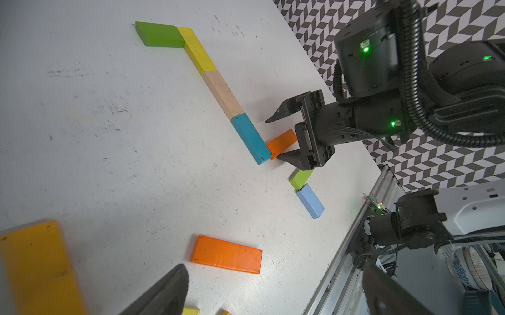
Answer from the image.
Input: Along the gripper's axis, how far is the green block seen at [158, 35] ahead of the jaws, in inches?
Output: approximately 11.0 inches
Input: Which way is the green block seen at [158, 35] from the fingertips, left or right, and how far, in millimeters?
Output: 172 millimeters left
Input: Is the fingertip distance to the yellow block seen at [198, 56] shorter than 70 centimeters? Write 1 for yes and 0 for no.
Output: 1
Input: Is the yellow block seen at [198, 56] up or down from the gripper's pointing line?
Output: up
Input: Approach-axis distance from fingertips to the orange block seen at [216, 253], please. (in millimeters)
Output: approximately 86 millimeters
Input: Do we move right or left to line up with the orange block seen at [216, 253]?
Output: left
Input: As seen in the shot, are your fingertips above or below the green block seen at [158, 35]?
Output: below
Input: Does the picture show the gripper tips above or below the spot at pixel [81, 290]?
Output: above
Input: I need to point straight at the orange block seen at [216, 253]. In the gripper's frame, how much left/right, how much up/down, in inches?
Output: 2.4 inches left; 3.8 inches down
